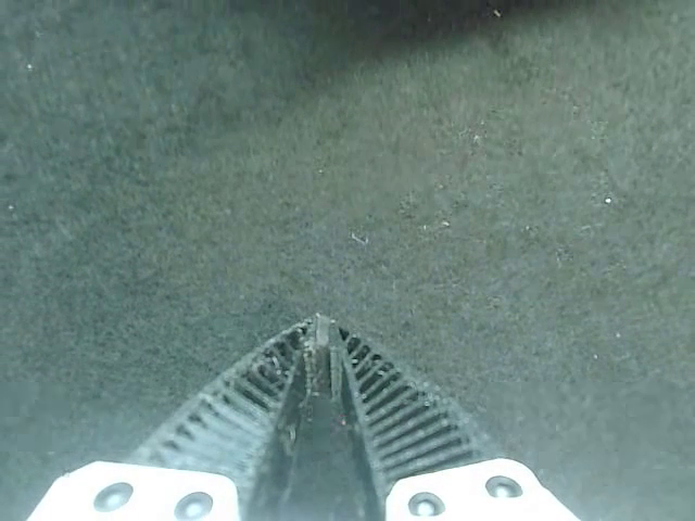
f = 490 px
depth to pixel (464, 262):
14.7 cm.
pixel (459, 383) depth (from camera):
14.4 cm.
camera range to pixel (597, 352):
14.3 cm.
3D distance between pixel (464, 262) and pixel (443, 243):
0.8 cm.
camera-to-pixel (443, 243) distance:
14.7 cm.
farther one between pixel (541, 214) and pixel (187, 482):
Pixel (541, 214).
